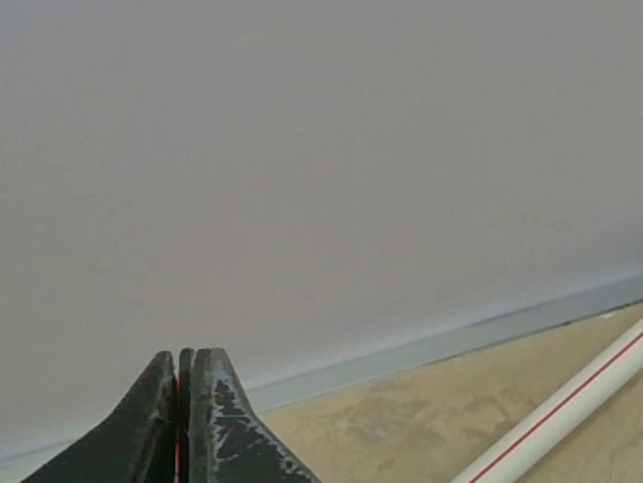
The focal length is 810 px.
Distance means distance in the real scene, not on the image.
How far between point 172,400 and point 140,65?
1.108 feet

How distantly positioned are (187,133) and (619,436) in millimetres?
350

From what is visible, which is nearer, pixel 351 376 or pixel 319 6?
pixel 319 6

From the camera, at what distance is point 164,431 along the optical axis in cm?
10.1

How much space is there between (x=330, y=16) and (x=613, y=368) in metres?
0.31

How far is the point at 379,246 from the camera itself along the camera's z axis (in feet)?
1.85

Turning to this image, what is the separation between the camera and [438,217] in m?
0.56

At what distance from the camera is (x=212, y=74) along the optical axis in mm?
438

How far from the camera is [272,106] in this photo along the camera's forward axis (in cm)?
46.3

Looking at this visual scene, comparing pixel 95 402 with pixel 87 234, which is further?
pixel 95 402

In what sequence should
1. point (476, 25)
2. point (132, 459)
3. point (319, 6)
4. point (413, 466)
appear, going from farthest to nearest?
point (413, 466) → point (476, 25) → point (319, 6) → point (132, 459)

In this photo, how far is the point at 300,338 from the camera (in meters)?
0.60

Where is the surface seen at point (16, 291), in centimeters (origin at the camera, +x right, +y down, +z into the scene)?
(-19.3, 3.1, 49.3)

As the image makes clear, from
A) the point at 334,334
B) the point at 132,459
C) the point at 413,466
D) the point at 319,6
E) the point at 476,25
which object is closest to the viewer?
the point at 132,459

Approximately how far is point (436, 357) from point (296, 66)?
0.27 metres

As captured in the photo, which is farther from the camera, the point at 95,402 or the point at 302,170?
the point at 95,402

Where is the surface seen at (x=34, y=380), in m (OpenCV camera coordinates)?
(-0.201, 0.097, 0.548)

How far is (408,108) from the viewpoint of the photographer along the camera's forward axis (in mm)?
494

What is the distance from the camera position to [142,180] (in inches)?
18.44

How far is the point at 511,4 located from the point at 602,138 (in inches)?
5.47

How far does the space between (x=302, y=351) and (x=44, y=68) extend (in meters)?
0.30

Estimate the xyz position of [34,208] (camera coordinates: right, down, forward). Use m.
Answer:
(-0.168, -0.019, 0.457)

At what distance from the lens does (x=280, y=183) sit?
502 mm
